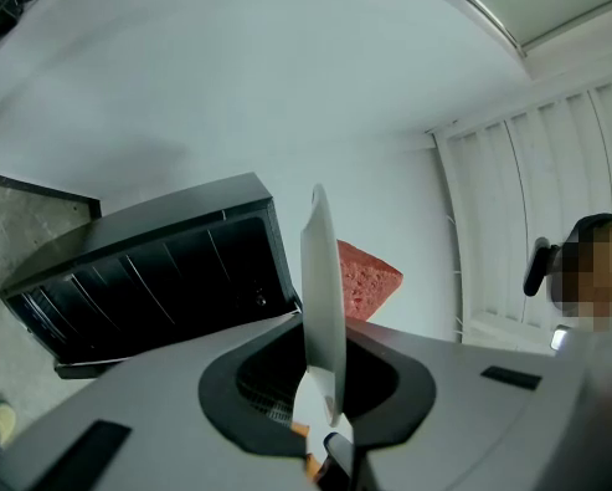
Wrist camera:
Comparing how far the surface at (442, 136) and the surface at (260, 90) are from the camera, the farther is the surface at (442, 136).
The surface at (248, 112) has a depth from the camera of 584 millimetres.
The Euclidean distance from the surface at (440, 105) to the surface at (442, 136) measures 619 millimetres.
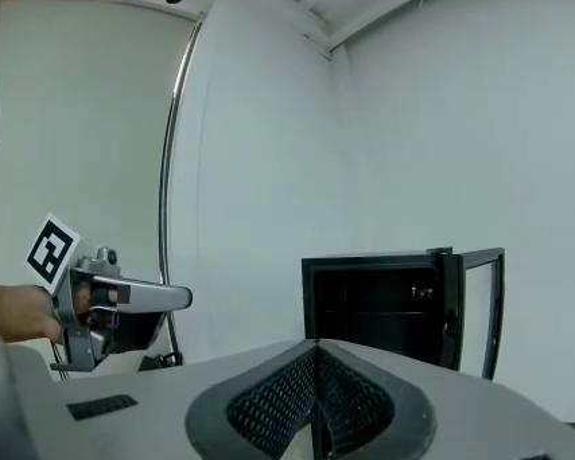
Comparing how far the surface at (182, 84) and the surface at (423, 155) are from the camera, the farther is the surface at (423, 155).
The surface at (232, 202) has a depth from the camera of 858 millimetres.
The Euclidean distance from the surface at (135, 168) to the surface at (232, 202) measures 471 millimetres.
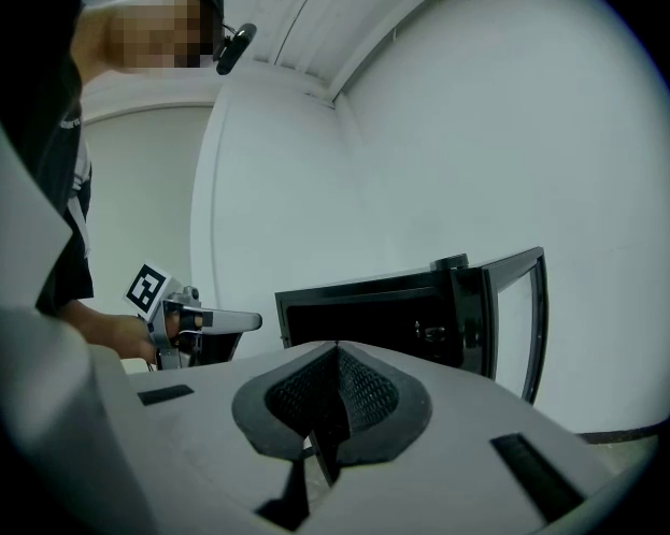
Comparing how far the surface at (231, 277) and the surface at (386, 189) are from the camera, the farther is the surface at (386, 189).
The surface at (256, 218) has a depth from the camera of 735 millimetres.
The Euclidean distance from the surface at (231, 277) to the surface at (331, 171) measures 890 millimetres.
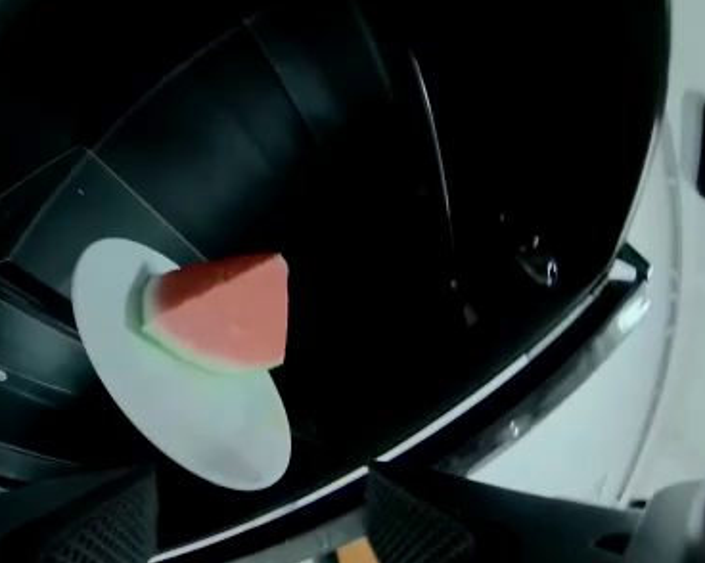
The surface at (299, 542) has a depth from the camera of 232 millimetres.
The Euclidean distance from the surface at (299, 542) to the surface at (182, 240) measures 363 millimetres.
